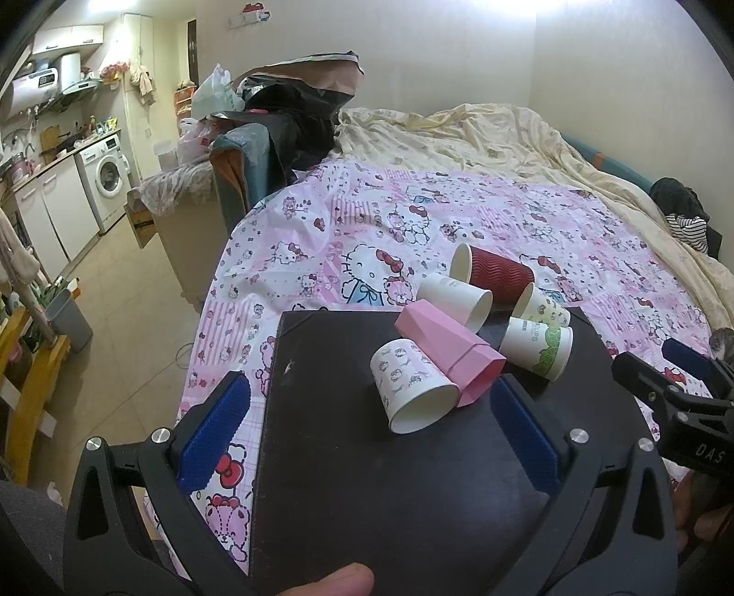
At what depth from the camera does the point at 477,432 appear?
247 millimetres

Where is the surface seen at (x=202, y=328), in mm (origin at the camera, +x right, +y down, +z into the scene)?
(-227, 48, 337)

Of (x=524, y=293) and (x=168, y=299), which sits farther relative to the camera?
(x=168, y=299)

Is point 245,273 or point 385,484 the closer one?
point 385,484

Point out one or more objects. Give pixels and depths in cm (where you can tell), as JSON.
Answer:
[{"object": "kitchen counter", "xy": [55, 170]}, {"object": "patterned cup", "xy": [413, 390], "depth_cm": 21.8}, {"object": "pink cup", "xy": [452, 355], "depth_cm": 25.4}, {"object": "washing machine", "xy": [107, 177]}, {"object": "bed", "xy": [505, 138], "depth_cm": 119.9}]

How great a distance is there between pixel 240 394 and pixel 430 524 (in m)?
0.203

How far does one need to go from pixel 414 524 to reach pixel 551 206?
33.65 inches

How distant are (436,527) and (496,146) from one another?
1458 millimetres

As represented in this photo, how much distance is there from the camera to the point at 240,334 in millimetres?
333

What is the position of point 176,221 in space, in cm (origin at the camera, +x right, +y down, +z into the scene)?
(-56.5, -21.2, 66.9)

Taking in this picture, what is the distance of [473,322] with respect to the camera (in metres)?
0.320

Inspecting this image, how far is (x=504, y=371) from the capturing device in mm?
306

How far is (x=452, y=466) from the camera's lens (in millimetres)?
220

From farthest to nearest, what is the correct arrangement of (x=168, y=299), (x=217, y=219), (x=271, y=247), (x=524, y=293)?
(x=168, y=299) > (x=217, y=219) > (x=271, y=247) > (x=524, y=293)

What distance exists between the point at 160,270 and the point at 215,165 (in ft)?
3.985

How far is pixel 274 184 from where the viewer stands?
56.7 centimetres

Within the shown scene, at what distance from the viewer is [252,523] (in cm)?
16.4

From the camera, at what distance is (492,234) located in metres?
0.551
